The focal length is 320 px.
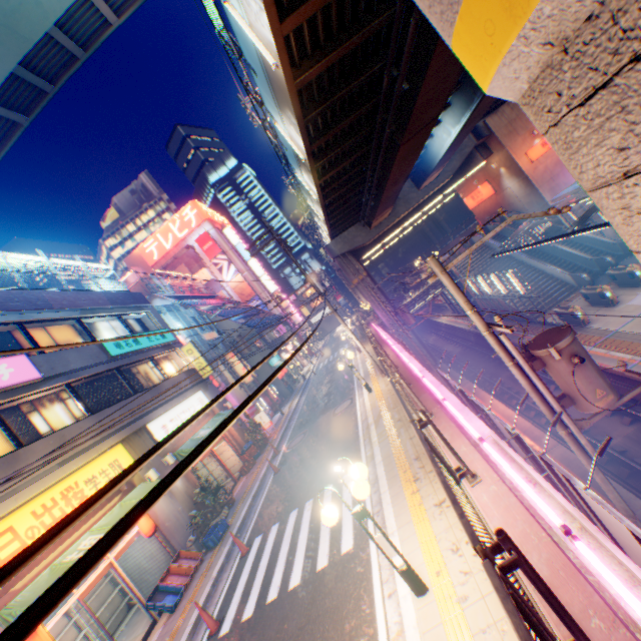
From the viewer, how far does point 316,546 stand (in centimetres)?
817

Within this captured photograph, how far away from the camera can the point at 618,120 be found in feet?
4.28

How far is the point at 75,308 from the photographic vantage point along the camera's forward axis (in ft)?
49.8

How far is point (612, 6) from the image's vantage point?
108 centimetres

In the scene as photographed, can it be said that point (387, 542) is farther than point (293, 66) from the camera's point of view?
No

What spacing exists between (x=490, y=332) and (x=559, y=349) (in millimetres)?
1239

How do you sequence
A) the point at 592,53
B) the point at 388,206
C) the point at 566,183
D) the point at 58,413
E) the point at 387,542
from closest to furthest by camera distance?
the point at 592,53
the point at 387,542
the point at 58,413
the point at 388,206
the point at 566,183

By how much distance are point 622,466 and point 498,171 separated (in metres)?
27.4

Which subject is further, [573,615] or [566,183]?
[566,183]

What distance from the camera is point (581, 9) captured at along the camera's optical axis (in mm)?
1153

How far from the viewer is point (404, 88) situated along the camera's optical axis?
9.89 meters

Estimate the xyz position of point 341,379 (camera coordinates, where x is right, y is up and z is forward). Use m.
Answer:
(1.51, -4.31, 23.58)

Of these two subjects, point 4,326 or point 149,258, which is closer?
point 4,326

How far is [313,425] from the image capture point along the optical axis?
58.7 ft

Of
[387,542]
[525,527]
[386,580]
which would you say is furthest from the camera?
[386,580]

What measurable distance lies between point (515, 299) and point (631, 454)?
16294 millimetres

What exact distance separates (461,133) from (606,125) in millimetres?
22155

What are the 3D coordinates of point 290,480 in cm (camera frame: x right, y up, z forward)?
(-122, -658, 1320)

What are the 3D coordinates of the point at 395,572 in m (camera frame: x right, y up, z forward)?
(1.31, -4.43, 5.64)

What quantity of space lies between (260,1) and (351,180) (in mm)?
13189

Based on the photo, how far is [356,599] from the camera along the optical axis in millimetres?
5977

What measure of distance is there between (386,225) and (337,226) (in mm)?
5145

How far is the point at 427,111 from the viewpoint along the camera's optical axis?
11.7m
